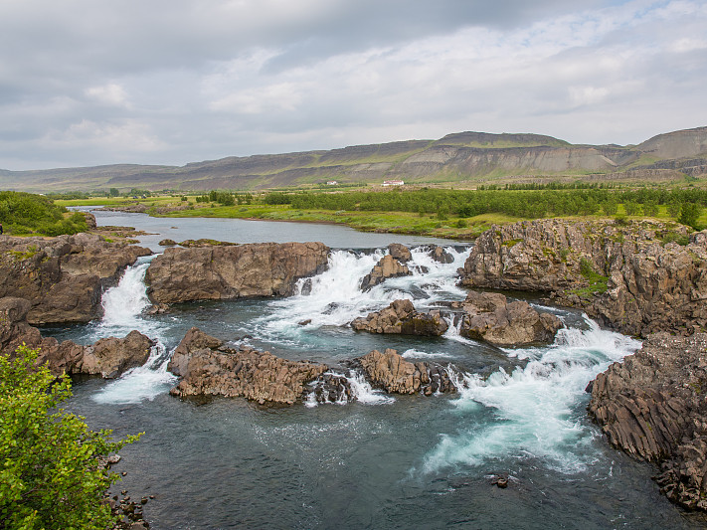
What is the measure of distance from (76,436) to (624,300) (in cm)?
4351

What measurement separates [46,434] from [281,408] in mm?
16967

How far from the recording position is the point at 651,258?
138 feet

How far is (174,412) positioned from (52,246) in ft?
104

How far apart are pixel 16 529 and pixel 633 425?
26310mm

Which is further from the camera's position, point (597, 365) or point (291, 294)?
point (291, 294)

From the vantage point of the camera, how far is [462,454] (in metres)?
23.8

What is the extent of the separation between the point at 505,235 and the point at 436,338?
26.0m

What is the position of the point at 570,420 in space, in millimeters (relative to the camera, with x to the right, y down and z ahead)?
(12677, 9069, 26801)

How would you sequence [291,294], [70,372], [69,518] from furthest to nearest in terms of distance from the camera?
[291,294], [70,372], [69,518]

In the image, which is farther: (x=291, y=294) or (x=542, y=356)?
(x=291, y=294)

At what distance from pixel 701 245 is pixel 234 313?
49.4 meters

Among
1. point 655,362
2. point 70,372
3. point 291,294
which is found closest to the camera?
point 655,362

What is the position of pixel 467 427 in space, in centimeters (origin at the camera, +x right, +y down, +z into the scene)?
(655, 927, 2639)

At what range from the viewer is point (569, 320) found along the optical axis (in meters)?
42.5

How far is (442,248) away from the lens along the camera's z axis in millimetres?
70029

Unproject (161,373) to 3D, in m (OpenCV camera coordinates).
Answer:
(-13.89, 7.87, 34.08)

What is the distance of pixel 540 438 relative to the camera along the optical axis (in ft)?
82.4

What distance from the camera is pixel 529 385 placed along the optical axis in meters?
31.8

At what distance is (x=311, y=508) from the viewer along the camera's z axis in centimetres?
2024

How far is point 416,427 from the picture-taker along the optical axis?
26.4m

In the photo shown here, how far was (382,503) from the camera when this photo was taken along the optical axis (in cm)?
2053

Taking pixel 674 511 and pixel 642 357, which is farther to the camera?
pixel 642 357
